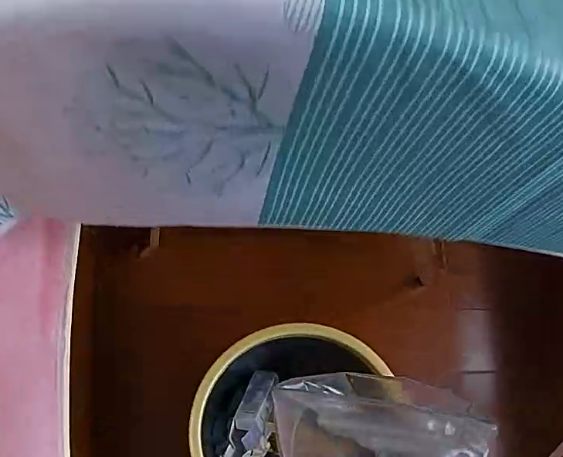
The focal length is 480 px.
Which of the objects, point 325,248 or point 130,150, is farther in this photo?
point 325,248

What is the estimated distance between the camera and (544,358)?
79.9cm

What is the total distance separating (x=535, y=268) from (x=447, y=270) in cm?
21.7

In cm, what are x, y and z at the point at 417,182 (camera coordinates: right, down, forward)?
(5.8, -2.1, 20.1)

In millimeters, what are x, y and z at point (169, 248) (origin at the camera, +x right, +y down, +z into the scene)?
(-184, 28, 773)

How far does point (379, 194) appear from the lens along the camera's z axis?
0.213 meters

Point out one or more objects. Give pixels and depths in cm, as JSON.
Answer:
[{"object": "round trash bin", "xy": [218, 389], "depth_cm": 50.5}]

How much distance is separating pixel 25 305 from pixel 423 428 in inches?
11.47

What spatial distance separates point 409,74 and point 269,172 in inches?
2.92

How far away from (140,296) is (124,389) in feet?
0.488

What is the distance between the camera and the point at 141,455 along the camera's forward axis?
2.075 feet

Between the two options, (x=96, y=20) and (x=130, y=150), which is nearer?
(x=96, y=20)

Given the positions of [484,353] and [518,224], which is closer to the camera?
[518,224]

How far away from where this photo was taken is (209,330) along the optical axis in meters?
0.726

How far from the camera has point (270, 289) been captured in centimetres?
76.9

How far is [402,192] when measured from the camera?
20.9 centimetres

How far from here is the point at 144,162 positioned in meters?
0.186

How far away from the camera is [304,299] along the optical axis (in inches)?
30.33
